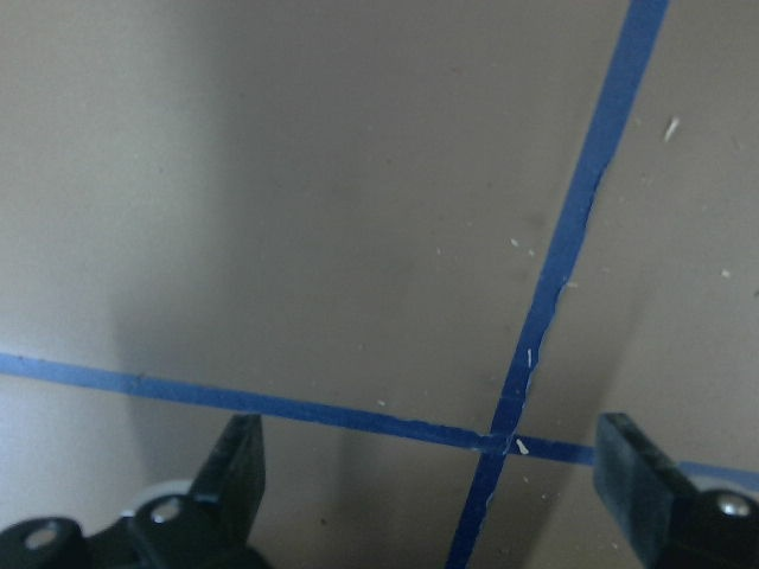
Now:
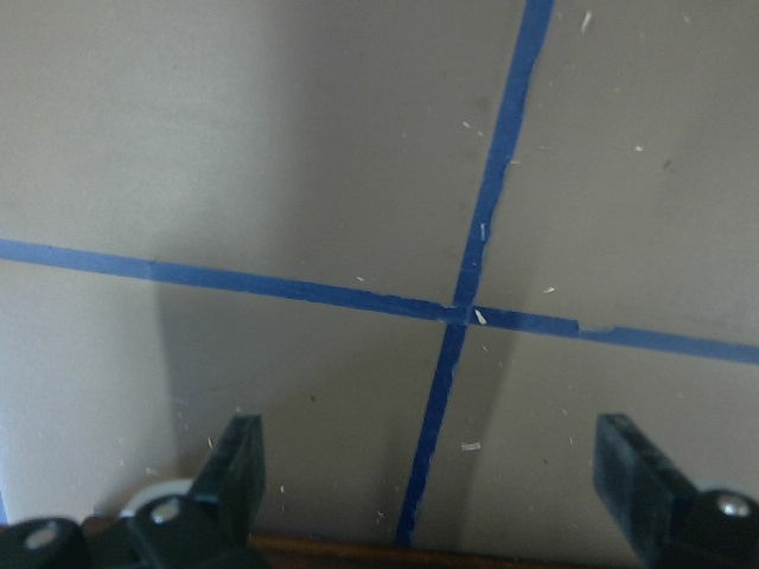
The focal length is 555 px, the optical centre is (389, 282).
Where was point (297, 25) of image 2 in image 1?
[311, 126]
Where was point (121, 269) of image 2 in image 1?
[105, 384]
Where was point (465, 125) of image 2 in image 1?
[513, 242]
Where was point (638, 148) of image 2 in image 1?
[725, 273]
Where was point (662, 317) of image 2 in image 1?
[738, 454]
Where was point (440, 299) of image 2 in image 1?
[475, 427]
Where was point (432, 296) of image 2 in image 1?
[466, 424]
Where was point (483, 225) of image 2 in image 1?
[530, 352]
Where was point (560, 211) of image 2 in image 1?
[624, 339]
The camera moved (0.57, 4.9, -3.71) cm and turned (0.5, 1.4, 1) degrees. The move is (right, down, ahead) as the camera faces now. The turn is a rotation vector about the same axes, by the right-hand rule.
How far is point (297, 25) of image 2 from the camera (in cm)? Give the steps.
Match in image 1: (311, 126)
Lens distortion: small
With the camera's turn undone = (311, 126) rotated by (-0.5, -1.4, -1) degrees = (295, 132)
Parallax in y = 132 - 25 = 107 px
Pixels from centre = 132 - 282 = -150 px
Depth = (focal length × move down - pixels from centre × move ahead) / parallax = (555 × 4.9 - (-150) × (-3.71)) / 107 = (2719.5 - 556.5) / 107 = 2163 / 107 = 20.2 cm
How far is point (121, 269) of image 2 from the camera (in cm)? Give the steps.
Match in image 1: (105, 384)
Lens distortion: small
With the camera's turn undone = (105, 384) rotated by (-0.5, -1.4, -1) degrees = (89, 396)
Parallax in y = 396 - 269 = 127 px
Pixels from centre = 396 - 282 = 114 px
Depth = (focal length × move down - pixels from centre × move ahead) / parallax = (555 × 4.9 - 114 × (-3.71)) / 127 = (2719.5 - (-422.94)) / 127 = 3142.44 / 127 = 24.7 cm
